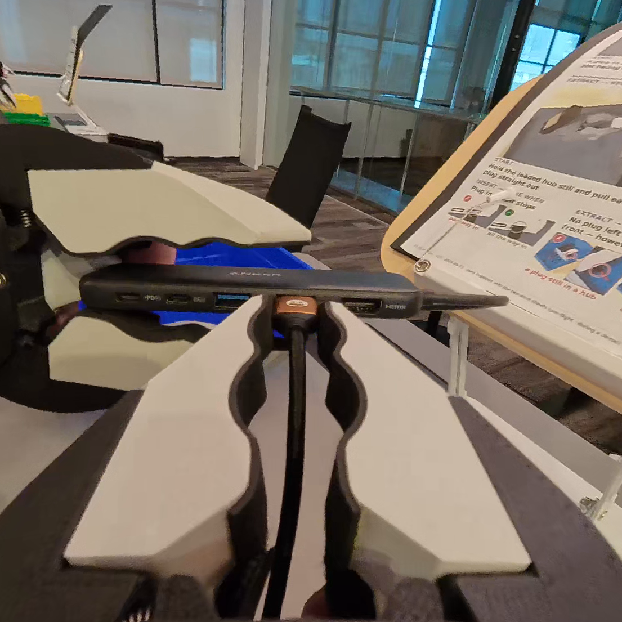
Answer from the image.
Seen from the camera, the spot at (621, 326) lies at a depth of 0.273 metres.
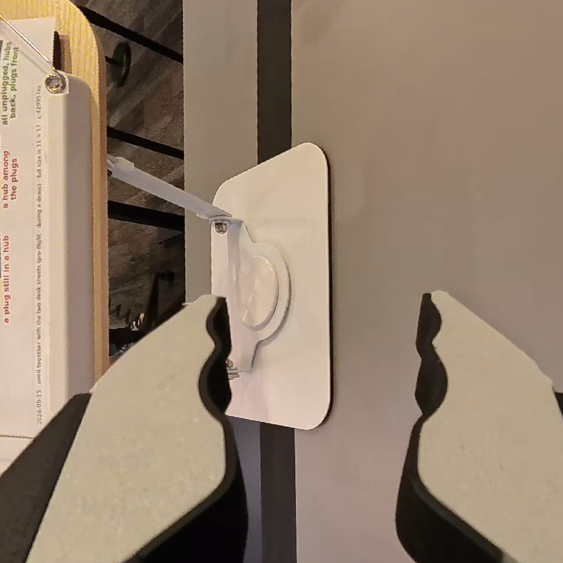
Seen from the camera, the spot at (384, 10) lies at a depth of 0.337 metres.
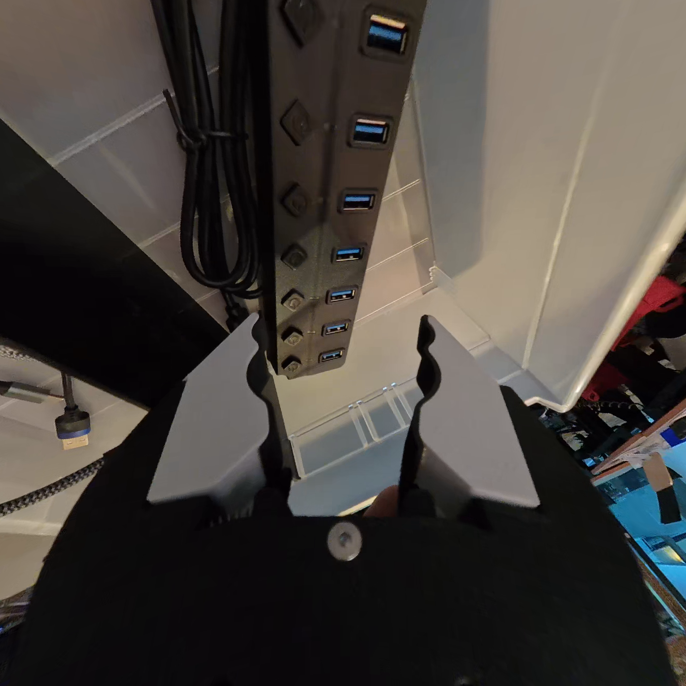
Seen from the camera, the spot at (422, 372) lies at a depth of 0.107 metres.
